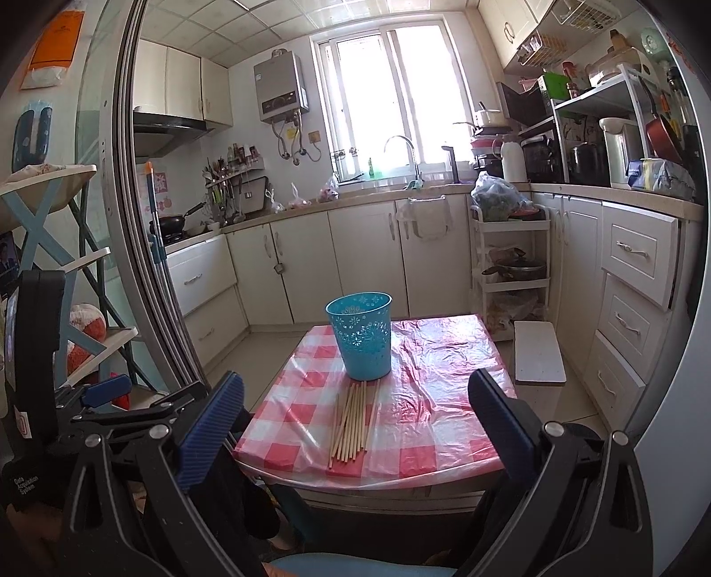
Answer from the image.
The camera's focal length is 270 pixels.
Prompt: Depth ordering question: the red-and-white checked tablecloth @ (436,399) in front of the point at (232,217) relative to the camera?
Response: Yep.

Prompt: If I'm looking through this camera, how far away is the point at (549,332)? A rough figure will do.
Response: 3ft.

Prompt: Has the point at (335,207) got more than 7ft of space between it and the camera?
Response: Nope.

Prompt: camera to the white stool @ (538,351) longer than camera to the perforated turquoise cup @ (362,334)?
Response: Yep.

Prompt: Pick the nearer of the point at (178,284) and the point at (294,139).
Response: The point at (178,284).

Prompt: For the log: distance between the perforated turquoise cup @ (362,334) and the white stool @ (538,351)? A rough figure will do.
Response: 2ft.

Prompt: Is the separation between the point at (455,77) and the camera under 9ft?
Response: Yep.

